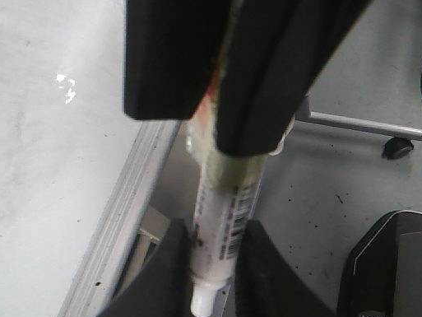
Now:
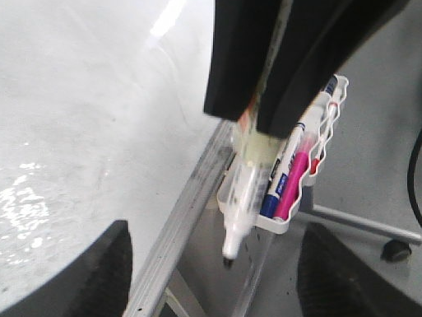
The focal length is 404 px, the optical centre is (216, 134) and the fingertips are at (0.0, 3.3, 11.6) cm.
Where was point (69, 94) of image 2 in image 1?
out of view
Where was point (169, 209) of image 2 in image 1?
[124, 154]
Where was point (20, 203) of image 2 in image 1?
out of view
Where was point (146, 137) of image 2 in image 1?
[79, 63]
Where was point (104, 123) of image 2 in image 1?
[14, 48]
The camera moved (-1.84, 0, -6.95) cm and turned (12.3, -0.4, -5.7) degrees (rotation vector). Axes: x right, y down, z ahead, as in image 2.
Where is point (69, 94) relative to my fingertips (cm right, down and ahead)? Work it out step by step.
Match in image 1: out of view, so can't triangulate
Estimated depth ≈ 26.3 cm
Right of the camera = (x − centre x) × depth / focal length = (69 − 216) × 26.3 / 404 = -9.6 cm
Down from the camera = (y − centre y) × depth / focal length = (94 − 134) × 26.3 / 404 = -2.6 cm
Offset = (right, down, depth) − fingertips = (-9.6, -2.6, 26.3) − (0.0, 3.3, 11.6) = (-9.6, -5.9, 14.7) cm
Between the fingers? no
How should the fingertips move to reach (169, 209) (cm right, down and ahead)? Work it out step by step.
Match in image 1: (124, 154)
Lens distortion: small
Without the rotation = (124, 154) rotated by (-12.3, 0.4, 5.7) degrees = (118, 233)
Shift in x = 118 − 169 = -51 px
Pixels from centre = 118 − 216 = -98 px
Depth = (focal length × move right − pixels from centre × move ahead) / shift = (404 × (-1.84) − (-98) × (-6.95)) / (-51) = (-743.36 − 681.1) / (-51) = -1424.46 / (-51) = 27.9 cm
Right of the camera = (x − centre x) × depth / focal length = (169 − 216) × 27.9 / 404 = -3.2 cm
Down from the camera = (y − centre y) × depth / focal length = (209 − 134) × 27.9 / 404 = 5.2 cm
Offset = (right, down, depth) − fingertips = (-3.2, 5.2, 27.9) − (0.0, 3.3, 11.6) = (-3.2, 1.9, 16.3) cm
Between the fingers? no
